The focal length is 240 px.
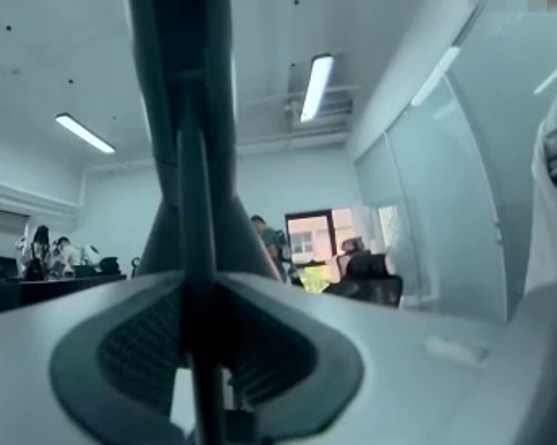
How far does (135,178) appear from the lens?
13.004ft

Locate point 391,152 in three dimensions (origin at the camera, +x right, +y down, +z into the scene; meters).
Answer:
(1.353, -0.747, 2.869)

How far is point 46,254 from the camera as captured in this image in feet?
7.686

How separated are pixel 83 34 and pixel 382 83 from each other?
349.6 centimetres

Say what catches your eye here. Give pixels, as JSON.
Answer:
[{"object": "pole", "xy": [195, 233]}]

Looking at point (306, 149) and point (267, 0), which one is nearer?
point (267, 0)

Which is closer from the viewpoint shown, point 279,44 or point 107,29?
point 107,29

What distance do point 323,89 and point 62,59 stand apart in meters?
3.153

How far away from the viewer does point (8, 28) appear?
0.922m

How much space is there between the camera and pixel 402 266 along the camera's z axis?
2977 millimetres

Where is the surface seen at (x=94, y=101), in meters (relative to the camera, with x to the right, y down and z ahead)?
(-2.569, -1.674, 2.496)

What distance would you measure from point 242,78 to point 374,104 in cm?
181.9

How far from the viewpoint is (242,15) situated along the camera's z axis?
204.4cm

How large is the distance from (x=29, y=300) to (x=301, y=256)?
4040 mm

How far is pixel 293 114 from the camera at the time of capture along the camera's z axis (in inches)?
147.50

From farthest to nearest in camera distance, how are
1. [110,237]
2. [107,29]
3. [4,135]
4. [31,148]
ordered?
[110,237], [31,148], [4,135], [107,29]

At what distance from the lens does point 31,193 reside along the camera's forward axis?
2433 mm

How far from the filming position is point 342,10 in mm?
2326
